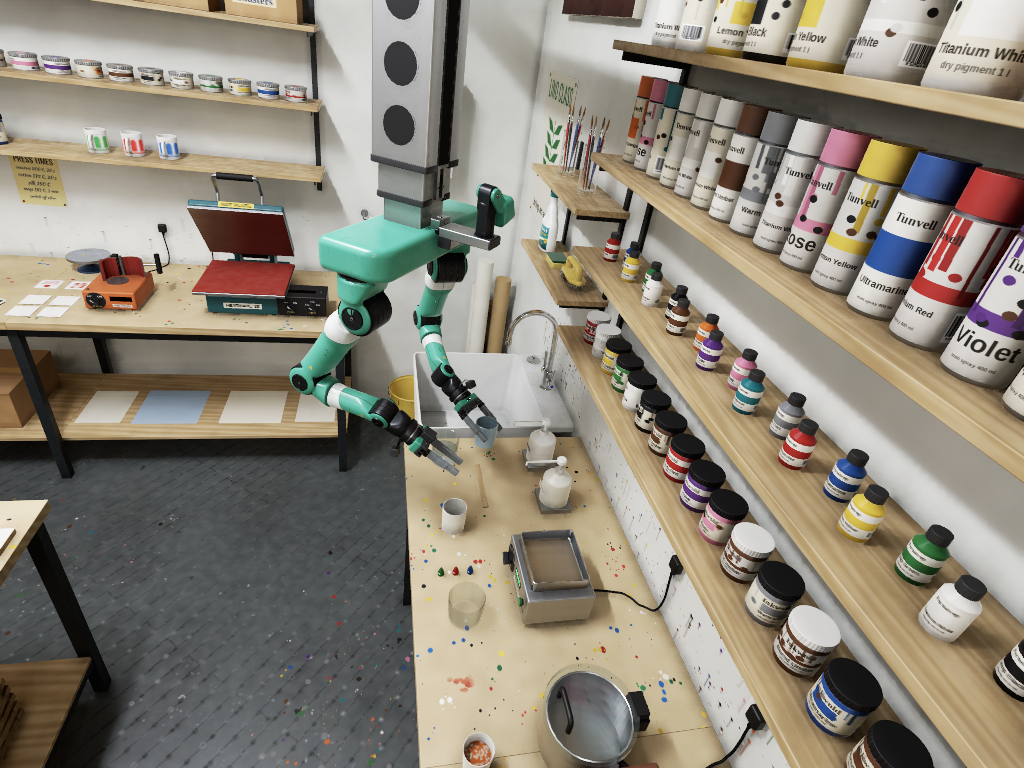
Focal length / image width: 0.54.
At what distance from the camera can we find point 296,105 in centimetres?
245.9

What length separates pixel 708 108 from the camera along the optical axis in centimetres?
109.6

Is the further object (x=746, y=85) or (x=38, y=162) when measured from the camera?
(x=38, y=162)

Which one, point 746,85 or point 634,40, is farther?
point 634,40

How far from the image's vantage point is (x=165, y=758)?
72.21 inches

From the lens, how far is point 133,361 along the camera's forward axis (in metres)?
3.202

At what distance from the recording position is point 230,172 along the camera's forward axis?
2553 millimetres

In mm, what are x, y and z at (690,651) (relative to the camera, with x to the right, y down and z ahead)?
(437, 655, 1389)

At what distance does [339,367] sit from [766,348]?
206.0 cm

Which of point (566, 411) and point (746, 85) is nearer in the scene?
point (746, 85)

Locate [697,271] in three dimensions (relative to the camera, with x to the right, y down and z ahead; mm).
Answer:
(450, -273, 1375)

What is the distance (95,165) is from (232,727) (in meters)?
2.509

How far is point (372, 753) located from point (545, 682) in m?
0.989

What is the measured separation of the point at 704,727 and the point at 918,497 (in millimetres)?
795

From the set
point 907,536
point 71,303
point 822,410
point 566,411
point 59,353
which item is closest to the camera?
point 907,536

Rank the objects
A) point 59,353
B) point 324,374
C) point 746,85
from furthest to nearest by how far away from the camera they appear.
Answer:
point 59,353 > point 324,374 > point 746,85

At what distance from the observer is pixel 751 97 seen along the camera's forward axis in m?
1.181

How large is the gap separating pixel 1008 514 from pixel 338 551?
8.053ft

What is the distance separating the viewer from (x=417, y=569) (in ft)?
5.067

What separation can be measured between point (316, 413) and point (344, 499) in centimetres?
52.1

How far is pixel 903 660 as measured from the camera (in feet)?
2.003

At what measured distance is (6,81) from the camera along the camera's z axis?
2418 millimetres

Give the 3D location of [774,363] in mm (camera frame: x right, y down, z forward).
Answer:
(511, -40, 1104)
